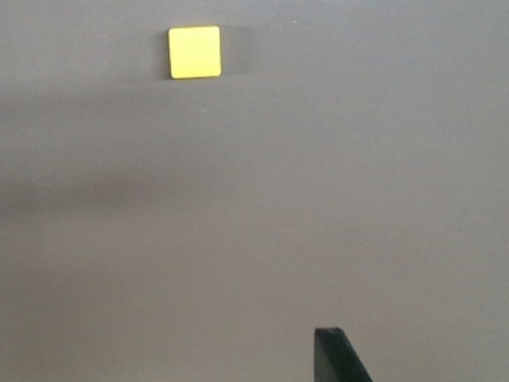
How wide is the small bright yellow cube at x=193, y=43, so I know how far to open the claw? Approximately 5 centimeters.
